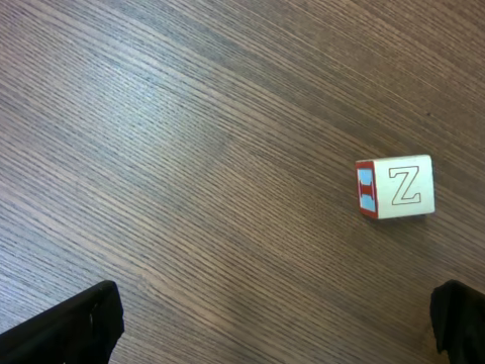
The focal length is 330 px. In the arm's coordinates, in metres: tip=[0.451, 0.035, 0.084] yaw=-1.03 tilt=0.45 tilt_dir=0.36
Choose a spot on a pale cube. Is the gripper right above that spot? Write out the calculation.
Pale cube: at (395, 178)
Spot straight below the gripper: (267, 238)
Gap right in the image ≈ 0.062 m
Gap up in the image ≈ 0.036 m
Image right, in the arm's axes = (cos(yaw), sin(yaw)) = (cos(-1.03), sin(-1.03)) = (0.515, -0.857)
Image up, in the arm's axes = (-sin(yaw), cos(yaw)) = (0.857, 0.515)
Move = gap right × image right + gap up × image up = 0.062 × (0.515, -0.857) + 0.036 × (0.857, 0.515) = (0.063, -0.035) m
Target = tip + move = (0.451, 0.035) + (0.063, -0.035) = (0.514, 0.000) m
Length of the move = √(0.063² + (-0.035)²) = 0.072 m
Lined up (within 0.02 m)? 0.072 ≥ 0.02, so no
